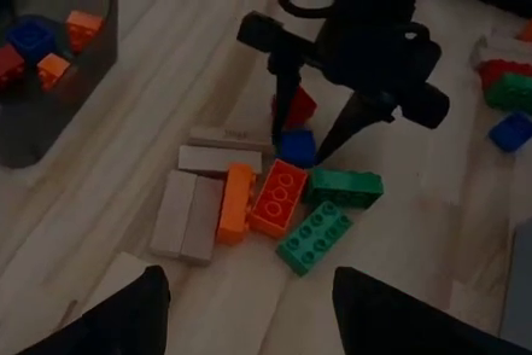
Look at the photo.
Quick check: the plain tan wooden block at (x=208, y=197) or the small red cube brick at (x=1, y=62), which is closer to the claw?

The plain tan wooden block

Is the green brick at (x=304, y=246) on the gripper's right or left side?

Right

Say the depth of the green brick at (x=304, y=246).

About 32.2 cm

